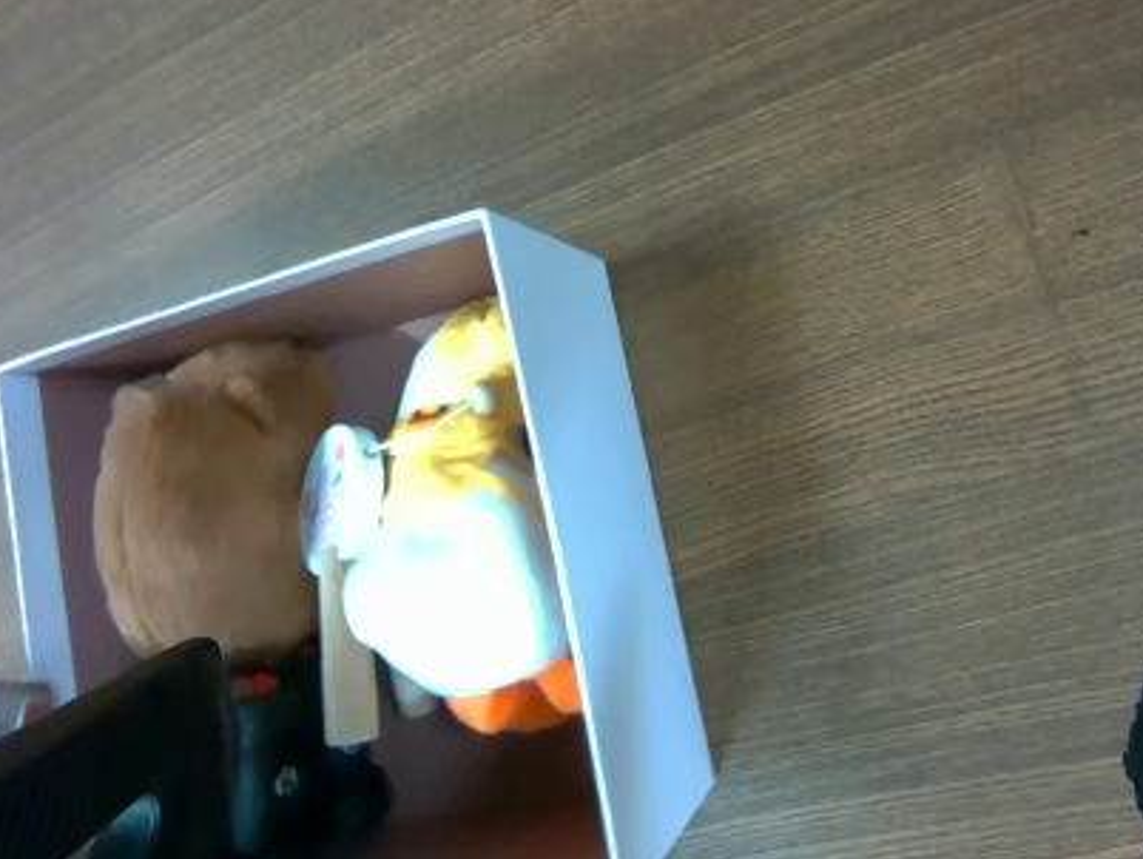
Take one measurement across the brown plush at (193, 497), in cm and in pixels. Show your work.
Real span ≈ 6.1 cm
Opposite edges: (96, 489), (297, 506)
Apparent span = sqrt((297 - 96)^2 + (506 - 489)^2) = 202 px
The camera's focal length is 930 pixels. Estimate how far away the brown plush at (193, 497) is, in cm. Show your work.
Distance = focal length * real span / apparent span = 930 * 6.1 / 202 = 28.1 cm
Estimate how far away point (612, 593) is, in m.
0.28
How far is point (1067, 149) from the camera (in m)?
0.30
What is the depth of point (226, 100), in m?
0.40
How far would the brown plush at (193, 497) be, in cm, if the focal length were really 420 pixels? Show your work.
Distance = focal length * real span / apparent span = 420 * 6.1 / 202 = 12.7 cm
